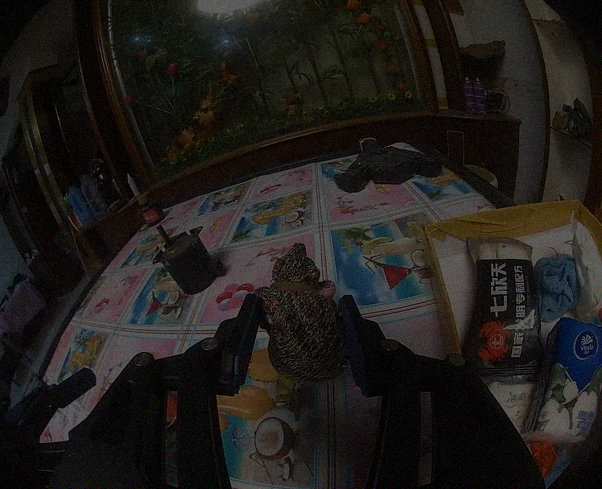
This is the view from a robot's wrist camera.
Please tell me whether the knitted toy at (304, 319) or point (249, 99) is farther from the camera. Point (249, 99).
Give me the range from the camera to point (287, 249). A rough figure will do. 283 mm.
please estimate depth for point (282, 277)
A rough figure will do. 116 mm.
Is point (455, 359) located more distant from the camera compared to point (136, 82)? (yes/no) No.
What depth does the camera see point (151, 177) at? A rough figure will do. 1255 mm.
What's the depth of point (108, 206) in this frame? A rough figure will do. 1216 mm.
